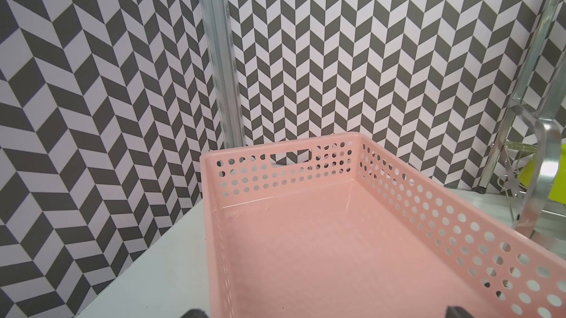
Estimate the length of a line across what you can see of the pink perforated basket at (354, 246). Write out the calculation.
Actual size ≈ 27.6 cm
Edges: (207, 254), (555, 254)
Apparent size = 555 - 207 = 348 px
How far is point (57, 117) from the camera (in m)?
0.24
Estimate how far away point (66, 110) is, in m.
0.25
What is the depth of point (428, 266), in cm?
28.0
